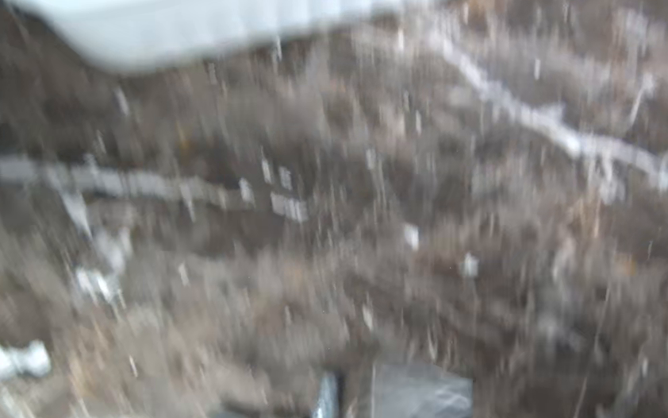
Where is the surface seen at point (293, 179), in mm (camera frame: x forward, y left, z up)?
(254, 19, 12)

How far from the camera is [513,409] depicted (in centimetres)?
21.8

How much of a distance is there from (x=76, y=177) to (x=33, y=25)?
86mm

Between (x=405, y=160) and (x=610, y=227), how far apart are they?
0.098 meters

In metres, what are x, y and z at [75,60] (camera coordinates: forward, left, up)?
(0.279, 0.131, 0.069)

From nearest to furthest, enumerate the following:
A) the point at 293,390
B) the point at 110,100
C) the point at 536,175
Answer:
the point at 293,390 → the point at 536,175 → the point at 110,100

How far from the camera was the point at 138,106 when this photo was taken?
0.269m

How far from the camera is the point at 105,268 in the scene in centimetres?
24.4

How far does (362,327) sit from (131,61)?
0.163 metres

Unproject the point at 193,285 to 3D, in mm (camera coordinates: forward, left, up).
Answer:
(240, 62, -32)

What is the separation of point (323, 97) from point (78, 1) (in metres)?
0.111

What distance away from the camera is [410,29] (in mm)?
277

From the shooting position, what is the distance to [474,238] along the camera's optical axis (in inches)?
9.50

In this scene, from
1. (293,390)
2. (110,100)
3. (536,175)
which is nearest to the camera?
(293,390)

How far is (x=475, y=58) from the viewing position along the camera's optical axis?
270 millimetres

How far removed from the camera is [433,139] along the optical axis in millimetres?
257

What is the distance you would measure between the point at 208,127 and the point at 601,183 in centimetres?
18.9

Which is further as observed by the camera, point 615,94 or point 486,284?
point 615,94

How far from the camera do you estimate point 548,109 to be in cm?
26.0

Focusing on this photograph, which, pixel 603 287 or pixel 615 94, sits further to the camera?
pixel 615 94

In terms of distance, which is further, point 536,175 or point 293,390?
point 536,175

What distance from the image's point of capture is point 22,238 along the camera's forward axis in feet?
0.820

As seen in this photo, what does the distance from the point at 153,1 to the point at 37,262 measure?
0.120 metres
